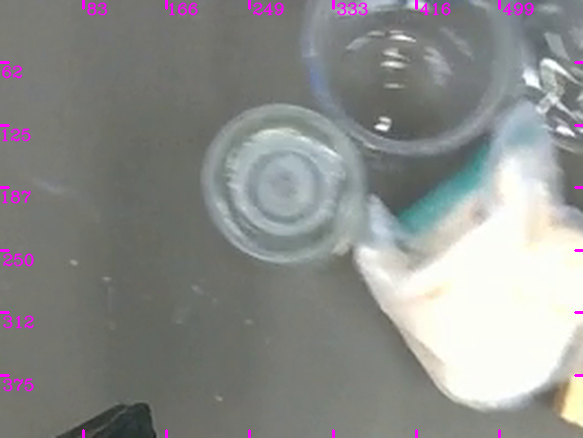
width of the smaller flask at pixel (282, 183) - 40 mm.
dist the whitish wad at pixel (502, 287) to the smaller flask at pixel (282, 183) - 84 mm.
